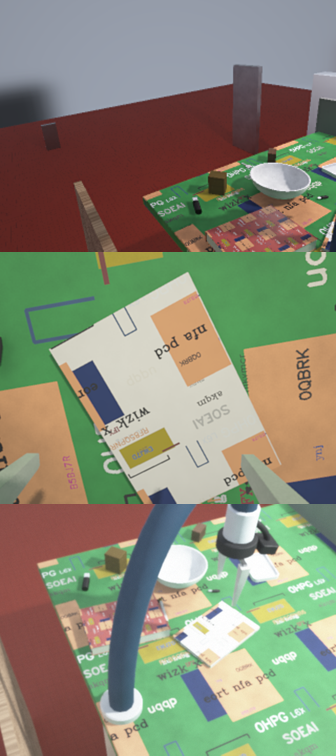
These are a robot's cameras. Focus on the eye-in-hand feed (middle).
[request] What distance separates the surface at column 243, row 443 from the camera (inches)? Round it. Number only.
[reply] 10
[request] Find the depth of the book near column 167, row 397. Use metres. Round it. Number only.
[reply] 0.24
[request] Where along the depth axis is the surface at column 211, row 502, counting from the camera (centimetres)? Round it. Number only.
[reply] 27
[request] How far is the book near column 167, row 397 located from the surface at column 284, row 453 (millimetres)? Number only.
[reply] 123
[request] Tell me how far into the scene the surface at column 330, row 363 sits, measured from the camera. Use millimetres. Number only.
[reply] 250
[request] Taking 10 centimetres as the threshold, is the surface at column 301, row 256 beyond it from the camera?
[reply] Yes
